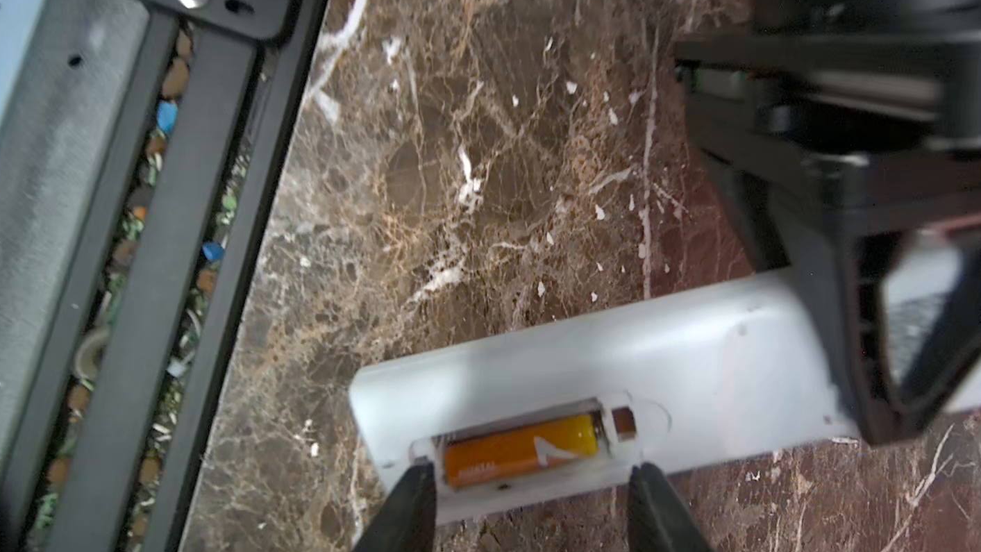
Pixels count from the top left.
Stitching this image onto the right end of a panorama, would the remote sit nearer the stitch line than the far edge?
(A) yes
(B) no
(B) no
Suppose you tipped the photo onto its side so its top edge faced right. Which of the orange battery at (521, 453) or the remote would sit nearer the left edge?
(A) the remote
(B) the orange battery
(B) the orange battery
